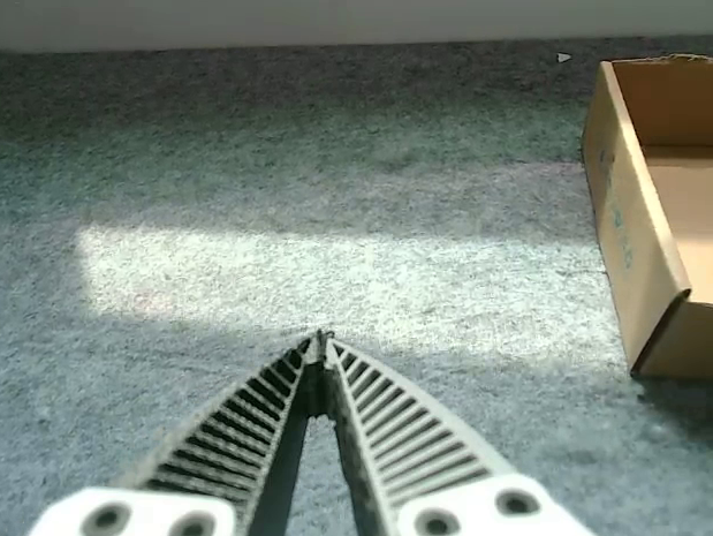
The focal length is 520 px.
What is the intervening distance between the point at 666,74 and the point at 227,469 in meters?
0.290

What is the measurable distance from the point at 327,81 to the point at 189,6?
5.43 inches

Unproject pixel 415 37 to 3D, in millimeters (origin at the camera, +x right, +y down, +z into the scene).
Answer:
(46, -181, 409)

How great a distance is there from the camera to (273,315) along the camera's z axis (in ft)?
0.796

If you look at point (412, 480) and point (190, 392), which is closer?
point (412, 480)

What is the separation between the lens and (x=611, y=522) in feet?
0.558

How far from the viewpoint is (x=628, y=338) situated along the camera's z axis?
0.207 meters

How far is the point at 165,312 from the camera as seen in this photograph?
0.250m

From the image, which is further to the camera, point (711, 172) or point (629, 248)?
point (711, 172)

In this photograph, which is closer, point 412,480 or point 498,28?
point 412,480

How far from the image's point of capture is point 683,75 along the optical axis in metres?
0.268

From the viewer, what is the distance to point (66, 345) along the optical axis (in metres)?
0.243

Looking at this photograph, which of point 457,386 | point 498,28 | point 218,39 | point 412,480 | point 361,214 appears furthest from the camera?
point 218,39

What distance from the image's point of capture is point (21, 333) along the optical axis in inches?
9.85

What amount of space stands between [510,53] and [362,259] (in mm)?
227

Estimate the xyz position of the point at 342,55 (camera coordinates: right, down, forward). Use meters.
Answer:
(-0.011, -0.167, 0.410)

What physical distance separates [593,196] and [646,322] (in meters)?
0.098

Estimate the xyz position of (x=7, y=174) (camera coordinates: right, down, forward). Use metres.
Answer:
(-0.232, -0.062, 0.345)

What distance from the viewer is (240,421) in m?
0.097

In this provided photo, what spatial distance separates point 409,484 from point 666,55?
0.390 m

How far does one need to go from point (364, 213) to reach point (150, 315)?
0.395 ft

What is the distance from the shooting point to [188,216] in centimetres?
29.7

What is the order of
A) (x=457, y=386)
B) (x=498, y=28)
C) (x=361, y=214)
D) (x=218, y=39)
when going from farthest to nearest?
(x=218, y=39), (x=498, y=28), (x=361, y=214), (x=457, y=386)
